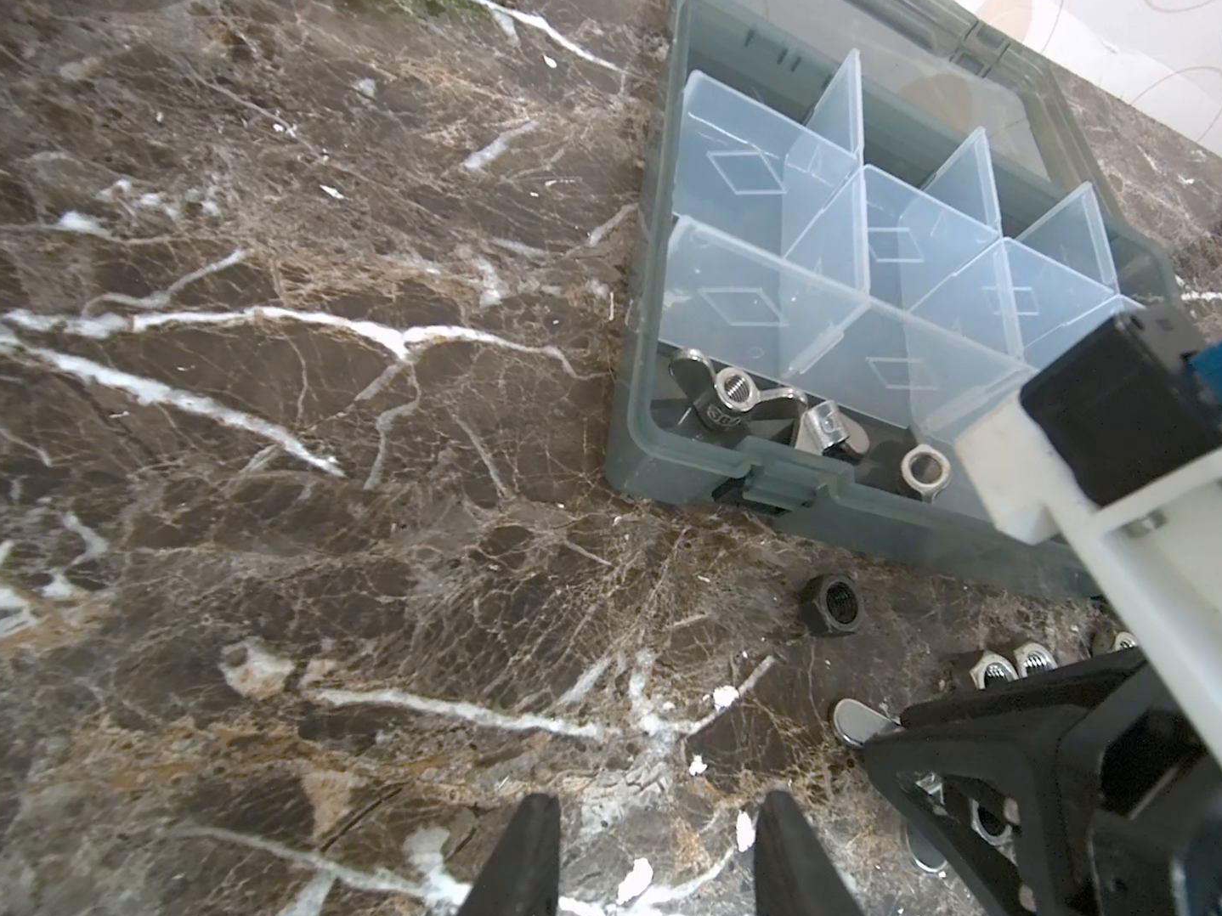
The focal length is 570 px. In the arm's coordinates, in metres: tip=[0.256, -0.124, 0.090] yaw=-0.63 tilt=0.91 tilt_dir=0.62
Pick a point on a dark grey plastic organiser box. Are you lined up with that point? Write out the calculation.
Dark grey plastic organiser box: at (806, 489)
Where the gripper would land, going straight down: (541, 797)
Error right in the image ≈ 0.069 m
Error up in the image ≈ 0.084 m
Image right, in the arm's axes = (cos(yaw), sin(yaw)) = (cos(-0.63), sin(-0.63)) = (0.808, -0.589)
Image up, in the arm's axes = (-sin(yaw), cos(yaw)) = (0.589, 0.808)
Move = error right · image right + error up · image up = 0.069 · (0.808, -0.589) + 0.084 · (0.589, 0.808) = (0.105, 0.027) m
Goal = tip + move = (0.256, -0.124) + (0.105, 0.027) = (0.361, -0.097) m
Length of the move = √(0.105² + 0.027²) = 0.108 m
Lined up (within 0.02 m)? 0.108 ≥ 0.02, so no
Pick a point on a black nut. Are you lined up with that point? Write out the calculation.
Black nut: at (828, 602)
Where the gripper would land, going straight down: (541, 797)
Error right in the image ≈ 0.104 m
Error up in the image ≈ 0.061 m
Image right, in the arm's axes = (cos(yaw), sin(yaw)) = (cos(-0.63), sin(-0.63)) = (0.808, -0.589)
Image up, in the arm's axes = (-sin(yaw), cos(yaw)) = (0.589, 0.808)
Move = error right · image right + error up · image up = 0.104 · (0.808, -0.589) + 0.061 · (0.589, 0.808) = (0.120, -0.012) m
Goal = tip + move = (0.256, -0.124) + (0.120, -0.012) = (0.376, -0.136) m
Length of the move = √(0.120² + (-0.012)²) = 0.121 m
Lined up (within 0.02 m)? 0.121 ≥ 0.02, so no
